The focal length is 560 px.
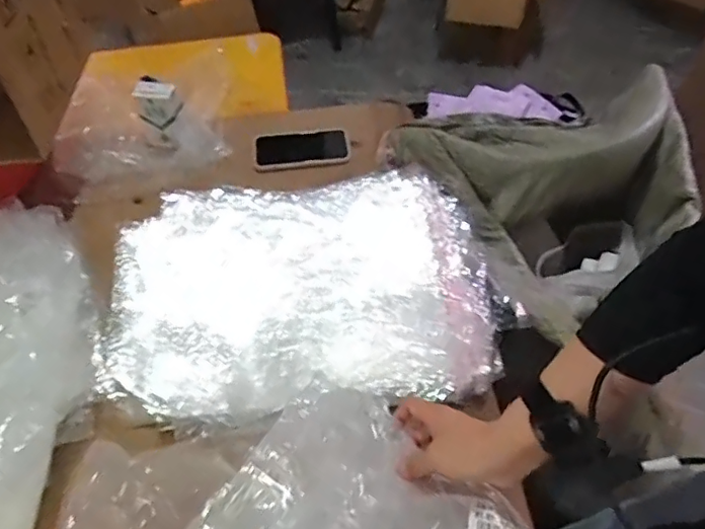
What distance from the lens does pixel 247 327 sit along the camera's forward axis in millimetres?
689

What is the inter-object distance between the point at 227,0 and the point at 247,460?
5.438 ft

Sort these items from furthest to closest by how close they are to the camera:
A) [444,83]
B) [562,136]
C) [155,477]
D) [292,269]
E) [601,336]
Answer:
1. [444,83]
2. [562,136]
3. [292,269]
4. [155,477]
5. [601,336]

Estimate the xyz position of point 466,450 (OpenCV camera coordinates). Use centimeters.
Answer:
(9.8, 15.9, 48.4)

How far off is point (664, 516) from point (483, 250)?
382mm

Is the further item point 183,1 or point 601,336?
point 183,1

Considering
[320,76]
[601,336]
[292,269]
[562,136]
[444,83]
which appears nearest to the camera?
[601,336]

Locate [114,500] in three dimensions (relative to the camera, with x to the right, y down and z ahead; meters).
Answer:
(-0.218, 0.216, 0.517)

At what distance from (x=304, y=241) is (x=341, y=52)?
139.8 cm

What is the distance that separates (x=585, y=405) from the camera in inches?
16.82

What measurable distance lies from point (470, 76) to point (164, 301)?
4.566 ft

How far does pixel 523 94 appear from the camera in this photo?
108.0 cm

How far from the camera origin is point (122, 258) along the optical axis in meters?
0.765

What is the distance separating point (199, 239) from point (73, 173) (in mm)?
287

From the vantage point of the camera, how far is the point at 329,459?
1.905ft

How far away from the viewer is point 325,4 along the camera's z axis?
1.890 meters

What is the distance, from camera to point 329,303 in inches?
28.39

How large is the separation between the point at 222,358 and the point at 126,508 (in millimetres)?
195

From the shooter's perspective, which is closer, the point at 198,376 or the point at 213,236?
the point at 198,376

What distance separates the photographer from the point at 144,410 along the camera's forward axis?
674mm

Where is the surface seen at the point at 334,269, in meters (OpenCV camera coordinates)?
(-0.024, 0.006, 0.759)

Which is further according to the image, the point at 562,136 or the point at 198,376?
the point at 562,136

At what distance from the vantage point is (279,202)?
0.810 m
